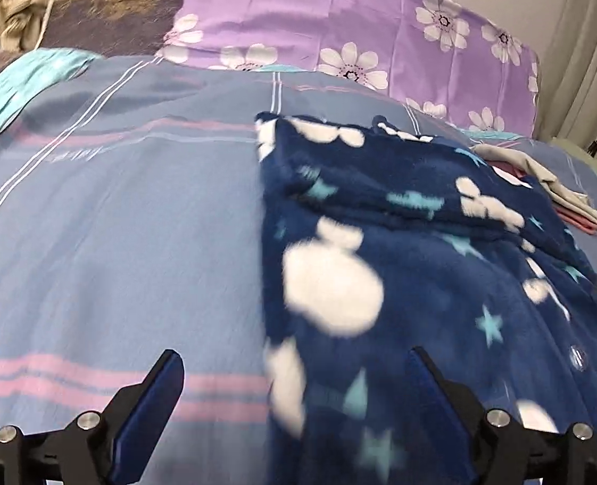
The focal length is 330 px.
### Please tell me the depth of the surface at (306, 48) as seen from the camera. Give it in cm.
93.0 cm

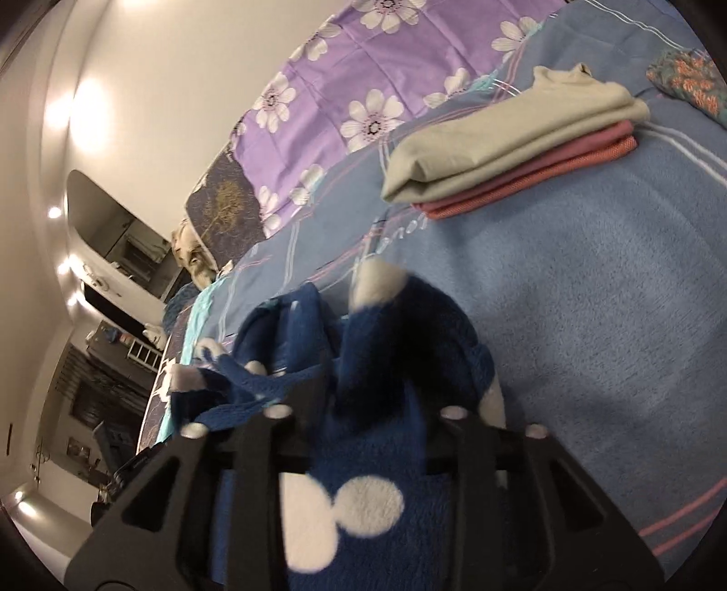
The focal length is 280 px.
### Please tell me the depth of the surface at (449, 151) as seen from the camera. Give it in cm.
18.8 cm

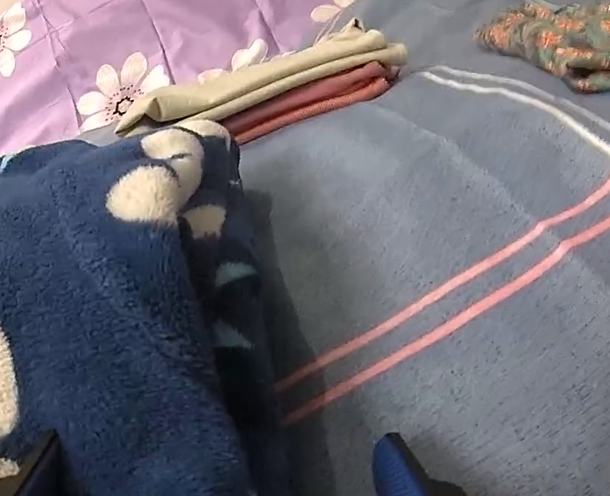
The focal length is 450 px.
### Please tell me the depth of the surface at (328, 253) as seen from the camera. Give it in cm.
19.1 cm

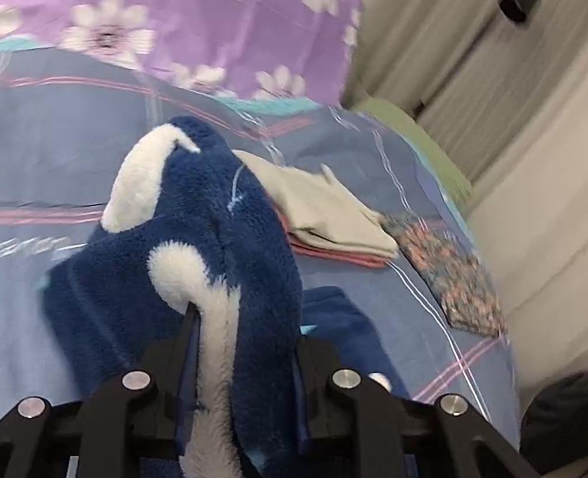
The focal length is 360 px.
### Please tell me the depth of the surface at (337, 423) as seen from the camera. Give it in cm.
6.9 cm

